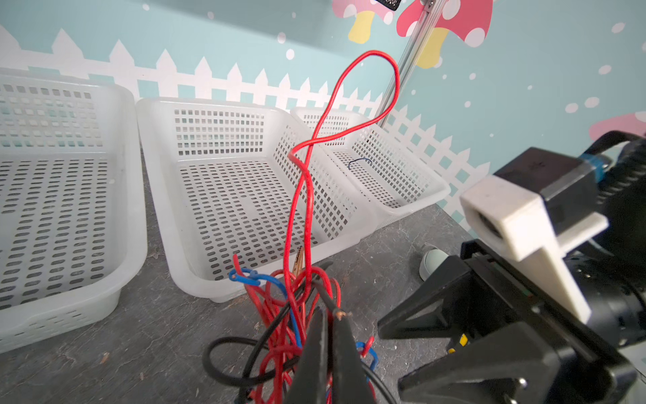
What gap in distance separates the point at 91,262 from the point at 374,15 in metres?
0.71

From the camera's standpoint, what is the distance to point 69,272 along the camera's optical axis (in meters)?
0.25

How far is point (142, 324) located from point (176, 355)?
0.163 ft

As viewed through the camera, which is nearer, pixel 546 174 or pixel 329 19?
pixel 546 174

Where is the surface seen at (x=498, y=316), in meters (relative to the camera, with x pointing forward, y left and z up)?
(0.150, -0.114, -0.076)

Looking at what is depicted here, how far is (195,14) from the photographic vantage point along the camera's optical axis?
387 mm

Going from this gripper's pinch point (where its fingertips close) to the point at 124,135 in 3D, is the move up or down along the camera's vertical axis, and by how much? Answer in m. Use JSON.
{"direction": "up", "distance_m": 0.120}

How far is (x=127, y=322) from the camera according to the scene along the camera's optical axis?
0.24m

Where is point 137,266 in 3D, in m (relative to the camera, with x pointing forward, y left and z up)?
(0.184, 0.155, -0.055)

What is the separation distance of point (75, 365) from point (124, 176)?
0.17m

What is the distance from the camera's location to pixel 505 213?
10.4 cm

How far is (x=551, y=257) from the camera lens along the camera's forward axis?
0.363ft

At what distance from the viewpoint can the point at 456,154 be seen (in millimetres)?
653

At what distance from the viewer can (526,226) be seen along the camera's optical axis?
10.3cm

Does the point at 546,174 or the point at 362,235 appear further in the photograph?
the point at 362,235

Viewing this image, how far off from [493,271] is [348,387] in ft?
0.50

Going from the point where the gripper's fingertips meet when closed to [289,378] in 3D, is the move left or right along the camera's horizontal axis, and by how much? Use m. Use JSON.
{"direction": "left", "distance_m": 0.020}

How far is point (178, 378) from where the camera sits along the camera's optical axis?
22.3cm

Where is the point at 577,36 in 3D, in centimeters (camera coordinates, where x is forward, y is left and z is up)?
(44.8, -49.7, 29.2)

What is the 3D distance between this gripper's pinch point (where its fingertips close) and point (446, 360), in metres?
0.09

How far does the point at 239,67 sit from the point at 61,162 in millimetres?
327

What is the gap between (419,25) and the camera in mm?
658

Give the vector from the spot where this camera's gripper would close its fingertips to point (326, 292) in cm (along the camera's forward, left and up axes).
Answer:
(1.2, 0.0, 0.8)

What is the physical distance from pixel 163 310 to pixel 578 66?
2.640 ft

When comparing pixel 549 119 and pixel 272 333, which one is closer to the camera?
pixel 272 333

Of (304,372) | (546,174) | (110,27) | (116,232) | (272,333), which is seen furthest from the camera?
(110,27)

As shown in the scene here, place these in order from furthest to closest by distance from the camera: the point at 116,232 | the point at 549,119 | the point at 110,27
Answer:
the point at 549,119 > the point at 110,27 > the point at 116,232
